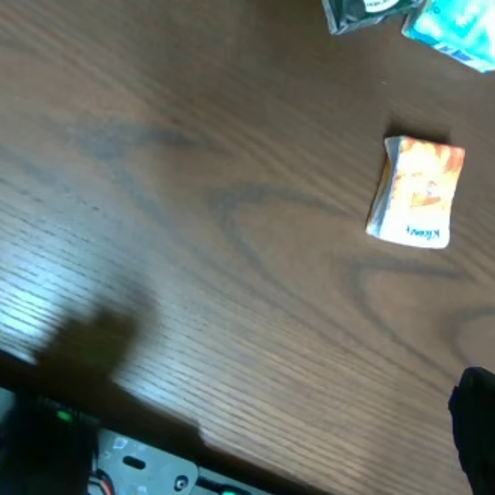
The distance from the camera to the teal packet at column 468, row 20 is 337 millimeters.
With respect to the gripper tips, the lateral displacement of the teal packet at column 468, row 20 is 178 millimeters right.
Aligning the fingers with the teal packet at column 468, row 20, as seen in the wrist camera, takes a vertical move of 51 millimeters up.
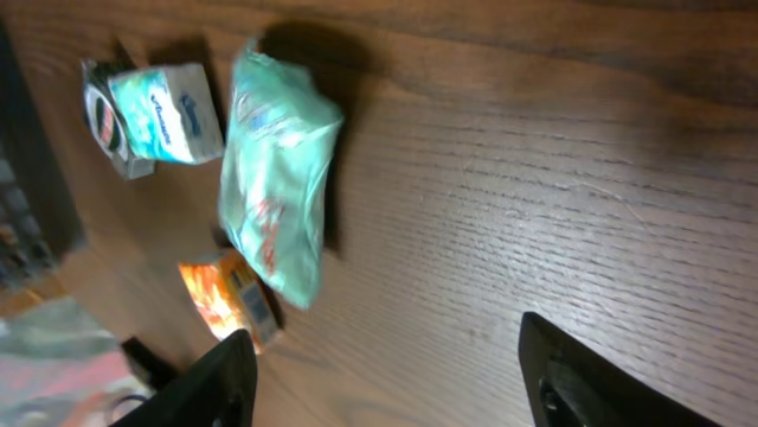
The distance from the camera to the teal packet at column 286, row 120 is 155 millimeters.
With respect to the gripper tips, the lateral displacement of the snack bag at column 225, row 286 is 99 millimeters left.
Aligning the fingers with the teal packet at column 286, row 120, as seen in the wrist camera, takes a vertical move of 40 millimeters up.
